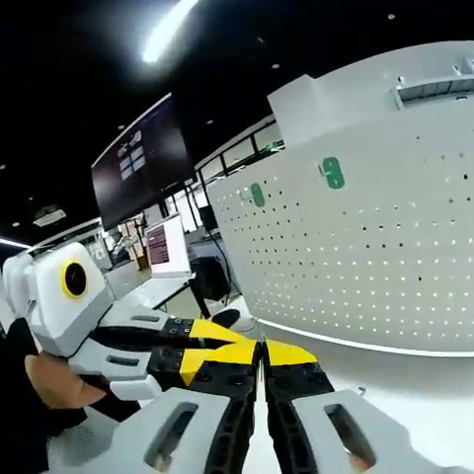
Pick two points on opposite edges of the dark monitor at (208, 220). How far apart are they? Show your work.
Actual size ~ 33.4 cm
Edges: (204, 207), (212, 229)
Size in pixels = sqrt((212 - 204)**2 + (229 - 207)**2) = 23 px
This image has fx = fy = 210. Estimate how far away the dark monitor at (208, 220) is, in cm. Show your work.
Distance from the camera = focal length * actual size / size in pixels = 210 * 33.4 / 23 = 305.0 cm
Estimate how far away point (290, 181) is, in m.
0.319
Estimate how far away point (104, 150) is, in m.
0.685
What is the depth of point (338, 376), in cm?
28.2
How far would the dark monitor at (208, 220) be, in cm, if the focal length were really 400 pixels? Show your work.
Distance from the camera = focal length * actual size / size in pixels = 400 * 33.4 / 23 = 580.9 cm
